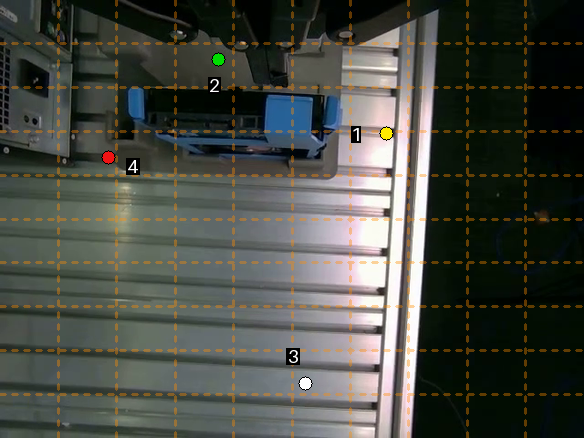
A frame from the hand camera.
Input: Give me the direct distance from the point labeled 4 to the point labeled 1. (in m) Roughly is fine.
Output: 0.28m
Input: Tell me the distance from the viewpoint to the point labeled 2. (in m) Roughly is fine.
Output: 0.35m
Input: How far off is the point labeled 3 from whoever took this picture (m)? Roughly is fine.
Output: 0.36m
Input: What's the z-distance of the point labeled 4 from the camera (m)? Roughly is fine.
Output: 0.36m
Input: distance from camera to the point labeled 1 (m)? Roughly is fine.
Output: 0.36m
